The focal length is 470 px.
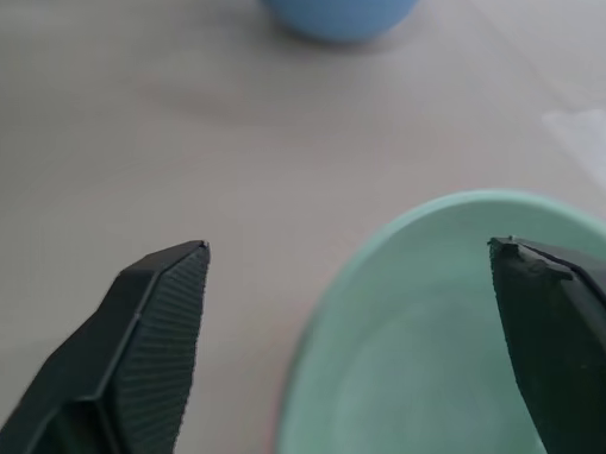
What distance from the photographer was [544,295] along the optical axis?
0.250ft

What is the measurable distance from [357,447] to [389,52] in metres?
0.269

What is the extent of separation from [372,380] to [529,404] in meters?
0.068

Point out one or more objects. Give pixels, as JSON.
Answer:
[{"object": "green bowl", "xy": [456, 371]}]

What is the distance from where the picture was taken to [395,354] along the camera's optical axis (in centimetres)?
15.4

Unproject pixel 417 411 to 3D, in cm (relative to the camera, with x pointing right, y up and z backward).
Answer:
(3.6, -5.8, -15.0)

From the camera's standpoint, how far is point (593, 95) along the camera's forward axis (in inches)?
13.47

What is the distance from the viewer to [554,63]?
36.0cm

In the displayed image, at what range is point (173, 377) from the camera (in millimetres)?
78

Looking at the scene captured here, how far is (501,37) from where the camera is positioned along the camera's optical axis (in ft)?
1.206

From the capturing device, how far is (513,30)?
37.7 centimetres

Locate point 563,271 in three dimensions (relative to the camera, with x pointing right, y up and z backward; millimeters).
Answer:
(41, -7, -73)

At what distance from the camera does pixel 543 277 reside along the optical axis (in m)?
0.077

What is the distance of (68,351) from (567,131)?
0.336 m
